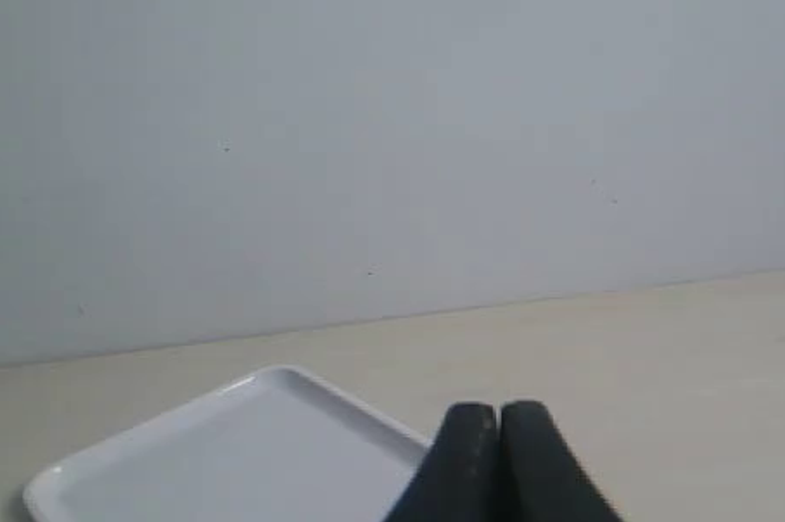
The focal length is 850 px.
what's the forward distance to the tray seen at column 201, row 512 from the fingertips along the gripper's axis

The fingertips would draw even with the tray seen at column 201, row 512 after a forward move of 29.8 centimeters.

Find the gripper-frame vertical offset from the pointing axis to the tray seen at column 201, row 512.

The TCP, moving up or down in the gripper's frame to center on the tray seen at column 201, row 512, needs to go 24.5 centimeters down.

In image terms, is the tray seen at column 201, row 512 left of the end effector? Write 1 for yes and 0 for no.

1

